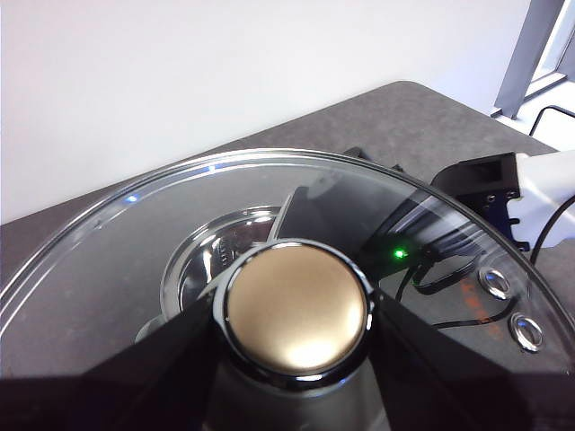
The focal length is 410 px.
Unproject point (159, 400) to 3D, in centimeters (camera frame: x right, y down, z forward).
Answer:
(-2.7, 3.7, 8.1)

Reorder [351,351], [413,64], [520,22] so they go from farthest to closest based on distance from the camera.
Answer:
1. [520,22]
2. [413,64]
3. [351,351]

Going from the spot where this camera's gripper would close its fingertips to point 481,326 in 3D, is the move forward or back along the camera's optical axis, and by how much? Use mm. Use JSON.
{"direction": "forward", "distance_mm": 37}

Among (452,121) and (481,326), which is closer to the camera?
(481,326)

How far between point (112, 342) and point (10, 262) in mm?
597

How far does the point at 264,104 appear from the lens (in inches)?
36.18

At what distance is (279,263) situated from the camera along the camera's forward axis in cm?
11.6

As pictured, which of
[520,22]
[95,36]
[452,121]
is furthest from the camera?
[520,22]

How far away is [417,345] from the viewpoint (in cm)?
9.1

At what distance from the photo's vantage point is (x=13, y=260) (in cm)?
63.8

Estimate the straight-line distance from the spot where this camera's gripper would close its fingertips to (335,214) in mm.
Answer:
81

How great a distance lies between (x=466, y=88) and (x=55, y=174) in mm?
1325

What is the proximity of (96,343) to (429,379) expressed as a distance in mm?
133

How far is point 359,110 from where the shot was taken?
104.0cm

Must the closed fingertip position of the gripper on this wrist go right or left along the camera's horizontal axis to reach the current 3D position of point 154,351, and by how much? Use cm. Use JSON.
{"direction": "left", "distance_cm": 3.0}

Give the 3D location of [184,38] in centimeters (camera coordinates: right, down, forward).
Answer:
(-19.1, -31.1, 71.6)

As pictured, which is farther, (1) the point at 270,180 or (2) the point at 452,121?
(2) the point at 452,121

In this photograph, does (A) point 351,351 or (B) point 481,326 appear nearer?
(A) point 351,351

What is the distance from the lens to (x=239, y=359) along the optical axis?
99mm

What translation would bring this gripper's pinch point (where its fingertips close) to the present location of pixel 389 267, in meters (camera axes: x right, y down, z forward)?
(0.045, -0.003, 0.061)

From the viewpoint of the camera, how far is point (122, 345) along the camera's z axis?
0.539 feet

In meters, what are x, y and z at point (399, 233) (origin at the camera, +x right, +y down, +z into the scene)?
(0.051, 0.009, 0.199)

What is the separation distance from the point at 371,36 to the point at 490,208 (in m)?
0.78

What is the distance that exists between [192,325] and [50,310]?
0.318 feet

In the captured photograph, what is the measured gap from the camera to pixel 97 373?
0.08 meters

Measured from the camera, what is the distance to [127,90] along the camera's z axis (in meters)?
0.71

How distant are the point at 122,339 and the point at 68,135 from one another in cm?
63.2
